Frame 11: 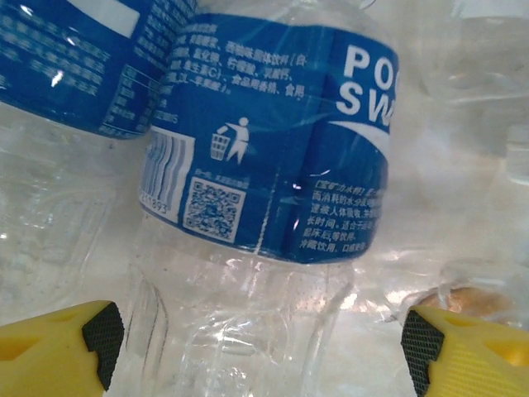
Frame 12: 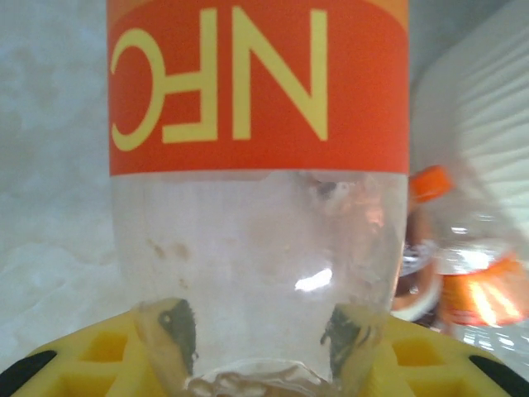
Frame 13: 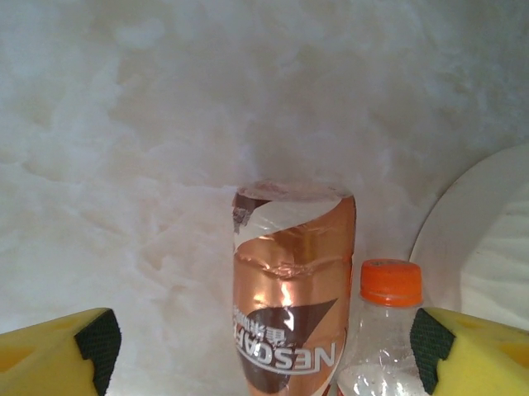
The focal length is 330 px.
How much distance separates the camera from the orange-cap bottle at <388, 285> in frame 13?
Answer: Approximately 16.0 centimeters.
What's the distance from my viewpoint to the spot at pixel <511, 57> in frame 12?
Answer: Roughly 20.6 centimeters.
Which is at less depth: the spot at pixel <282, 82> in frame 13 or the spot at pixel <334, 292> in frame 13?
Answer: That's the spot at pixel <334, 292> in frame 13.
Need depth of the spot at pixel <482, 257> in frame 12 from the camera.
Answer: 21.6 centimeters, roughly.
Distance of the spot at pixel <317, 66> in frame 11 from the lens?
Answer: Depth: 6.2 centimeters.
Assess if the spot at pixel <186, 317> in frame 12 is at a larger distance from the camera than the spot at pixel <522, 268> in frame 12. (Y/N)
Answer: N
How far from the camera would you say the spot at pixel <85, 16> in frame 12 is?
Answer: About 20.8 centimeters.
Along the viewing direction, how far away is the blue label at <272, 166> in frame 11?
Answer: Roughly 6.4 centimeters from the viewpoint.
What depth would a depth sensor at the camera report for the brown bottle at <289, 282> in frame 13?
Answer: I'd say 13.0 centimeters.
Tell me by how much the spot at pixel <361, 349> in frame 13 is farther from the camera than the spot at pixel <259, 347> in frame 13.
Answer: Approximately 3.7 centimeters.
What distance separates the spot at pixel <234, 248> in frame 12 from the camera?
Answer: Roughly 6.5 centimeters from the viewpoint.
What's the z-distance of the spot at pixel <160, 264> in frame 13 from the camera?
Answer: Depth: 17.9 centimeters.
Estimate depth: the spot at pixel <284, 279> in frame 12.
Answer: Maybe 6.5 centimeters.
